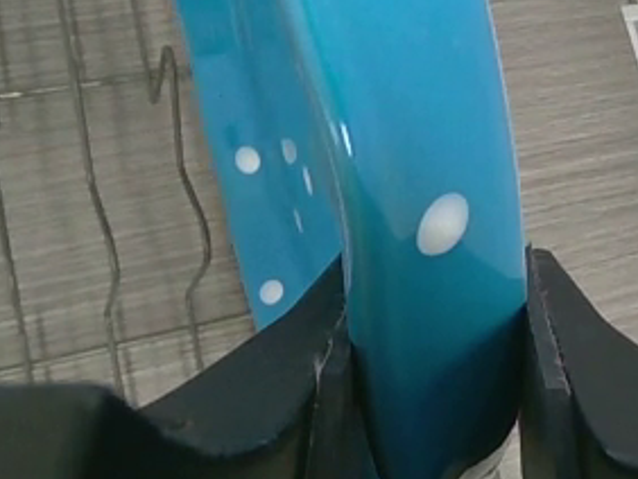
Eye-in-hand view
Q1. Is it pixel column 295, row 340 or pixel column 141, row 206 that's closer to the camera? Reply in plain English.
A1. It looks like pixel column 295, row 340 is nearer.

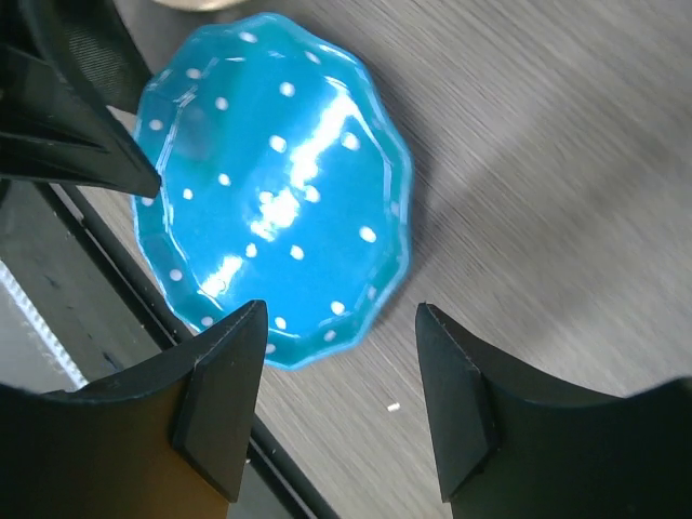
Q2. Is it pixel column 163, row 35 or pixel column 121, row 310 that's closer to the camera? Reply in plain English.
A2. It looks like pixel column 163, row 35 is nearer.

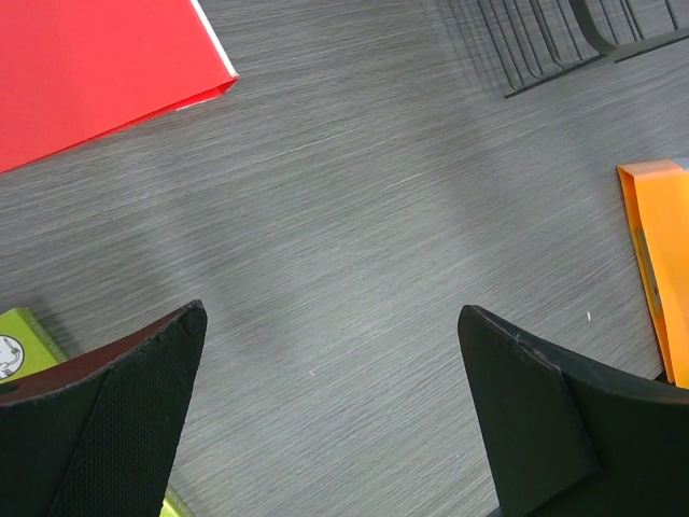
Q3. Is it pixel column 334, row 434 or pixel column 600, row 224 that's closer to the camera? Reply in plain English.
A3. It looks like pixel column 334, row 434 is nearer.

